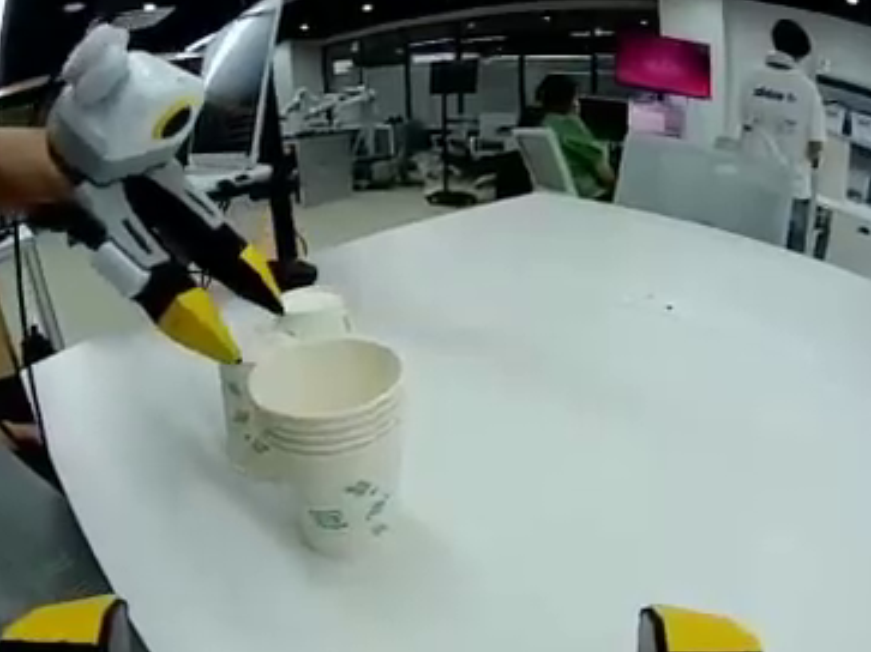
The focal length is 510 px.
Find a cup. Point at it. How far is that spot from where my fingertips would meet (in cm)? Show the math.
Where the fingertips would meet: pixel (419, 575), depth ≈ 12.8 cm
Cup: pixel (320, 379), depth ≈ 26.6 cm
Forward = object depth - fingertip depth = 26.6 - 12.8 = 13.8 cm
Right of the fingertips ≈ -4.1 cm
Down from the fingertips ≈ -4.9 cm
Total distance = √(forward² + right² + down²) = √(13.8² + (-4.1)² + (-4.9)²) = 15.2 cm
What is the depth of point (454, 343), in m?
0.484
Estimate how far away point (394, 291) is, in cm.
61.4
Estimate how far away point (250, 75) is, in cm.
57.6
